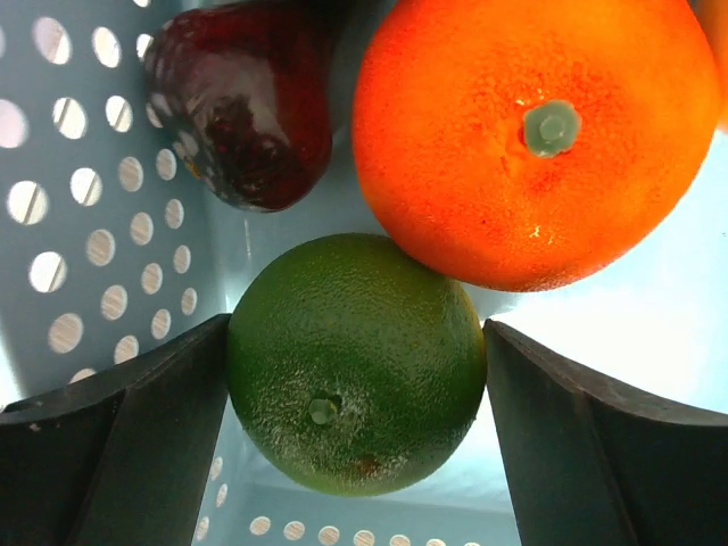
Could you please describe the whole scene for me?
Two dark gripper fingers are positioned on either side of a round green fruit inside a pale grey-blue container with holes in its walls. A bright red-orange fruit with a green stem nub sits just above it, and a shiny dark red fruit-like object lies near the upper left. Part of another orange object is visible at the right edge.
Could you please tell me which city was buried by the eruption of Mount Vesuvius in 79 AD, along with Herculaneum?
Pompeii was buried by that eruption.
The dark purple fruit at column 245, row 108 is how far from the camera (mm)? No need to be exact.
107
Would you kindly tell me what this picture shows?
It shows a gripper around a green fruit in a perforated container, with a red-orange fruit and a dark red fruit-like object nearby.
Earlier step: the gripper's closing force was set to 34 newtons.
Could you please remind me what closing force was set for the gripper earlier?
The closing force was set to 34 newtons.
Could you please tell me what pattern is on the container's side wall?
Rows of round holes
